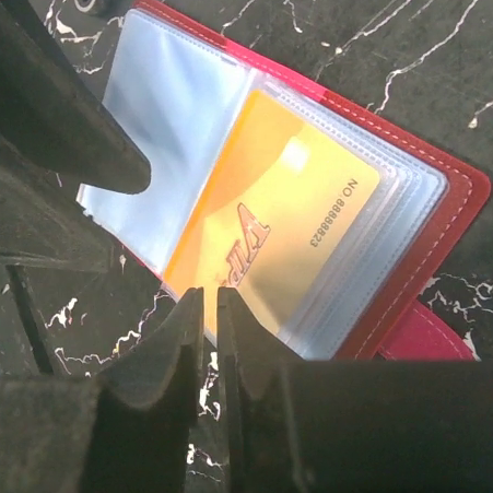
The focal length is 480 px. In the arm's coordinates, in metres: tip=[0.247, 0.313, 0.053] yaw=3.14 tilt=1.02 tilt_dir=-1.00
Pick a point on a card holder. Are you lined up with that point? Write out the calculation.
Card holder: pixel (187, 78)
Spot straight below the gripper: (254, 285)
Gap right in the image ~ -0.031 m
Gap up in the image ~ 0.077 m
Image right, in the arm's axes = (cos(yaw), sin(yaw)) = (cos(3.14), sin(3.14)) = (-1.000, 0.002)
Image up, in the arm's axes = (-sin(yaw), cos(yaw)) = (-0.002, -1.000)
Move = gap right * image right + gap up * image up = -0.031 * (-1.000, 0.002) + 0.077 * (-0.002, -1.000) = (0.031, -0.077) m
Target = tip + move = (0.247, 0.313) + (0.031, -0.077) = (0.278, 0.236) m
Distance to move = sqrt(0.031**2 + (-0.077)**2) = 0.083 m
Lined up (within 0.02 m)? 0.083 >= 0.02, so no
